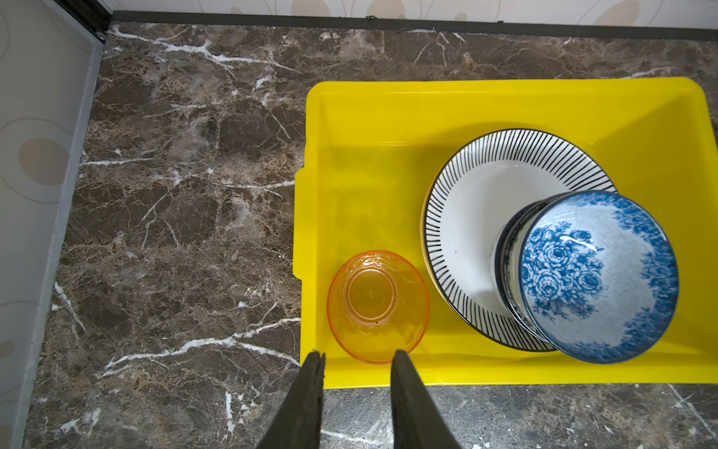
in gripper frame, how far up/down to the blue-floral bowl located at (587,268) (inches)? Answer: 1.7 in down.
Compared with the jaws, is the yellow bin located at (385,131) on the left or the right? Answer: Right.
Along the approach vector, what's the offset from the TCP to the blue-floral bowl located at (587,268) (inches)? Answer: 4.7 in.
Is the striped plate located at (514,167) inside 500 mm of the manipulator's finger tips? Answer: Yes.
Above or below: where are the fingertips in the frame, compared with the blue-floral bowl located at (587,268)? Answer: Below.
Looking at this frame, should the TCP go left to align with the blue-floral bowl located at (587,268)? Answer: No.
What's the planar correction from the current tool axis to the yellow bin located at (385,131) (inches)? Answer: 1.5 in right and 1.9 in up.
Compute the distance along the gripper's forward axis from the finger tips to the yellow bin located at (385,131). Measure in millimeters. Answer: 242 mm.
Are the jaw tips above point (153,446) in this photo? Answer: Yes.
